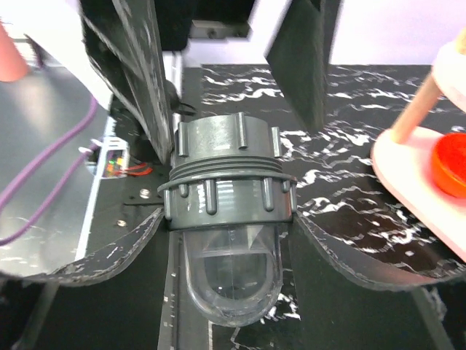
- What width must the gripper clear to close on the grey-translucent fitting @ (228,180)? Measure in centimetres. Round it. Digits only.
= 5
